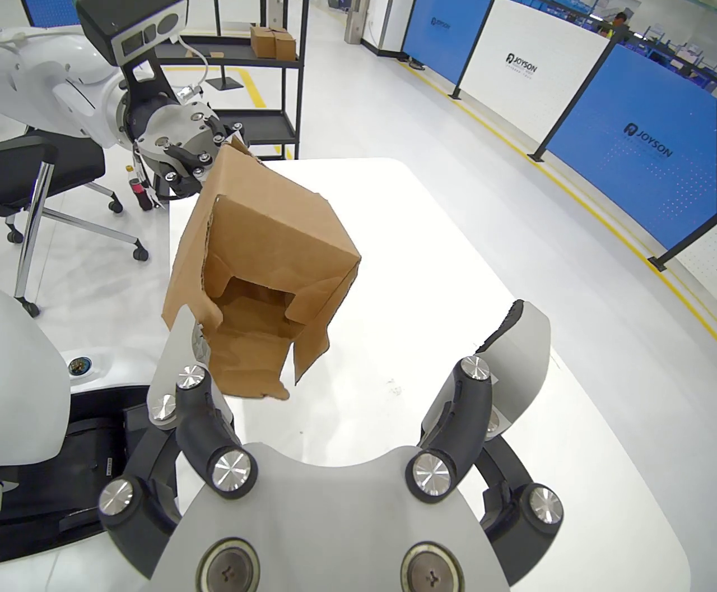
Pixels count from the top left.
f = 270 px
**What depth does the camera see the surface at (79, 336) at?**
Approximately 99.1 cm

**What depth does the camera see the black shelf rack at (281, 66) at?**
Approximately 114.6 cm

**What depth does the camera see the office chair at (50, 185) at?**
Approximately 84.0 cm

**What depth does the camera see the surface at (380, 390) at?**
Approximately 37.6 cm

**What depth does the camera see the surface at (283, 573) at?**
Approximately 4.6 cm

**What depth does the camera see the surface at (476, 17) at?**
Approximately 256.6 cm

